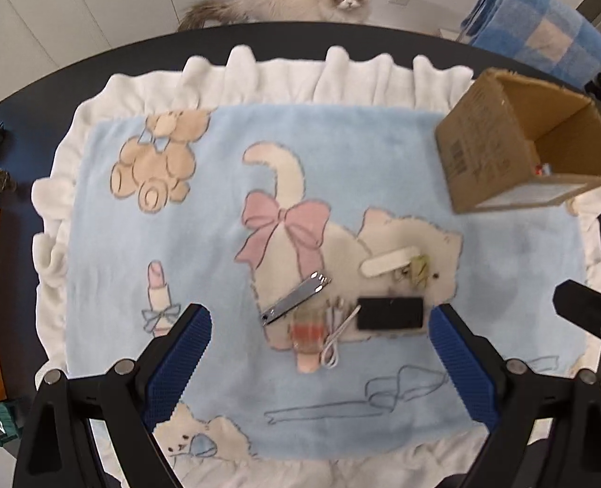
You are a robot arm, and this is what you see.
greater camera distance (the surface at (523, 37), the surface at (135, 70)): the surface at (523, 37)
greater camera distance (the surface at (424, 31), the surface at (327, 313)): the surface at (424, 31)
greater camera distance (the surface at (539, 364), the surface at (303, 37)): the surface at (303, 37)
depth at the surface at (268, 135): 29.8 centimetres
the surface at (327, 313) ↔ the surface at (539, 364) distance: 30.5 centimetres
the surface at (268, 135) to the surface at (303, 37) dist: 18.2 centimetres
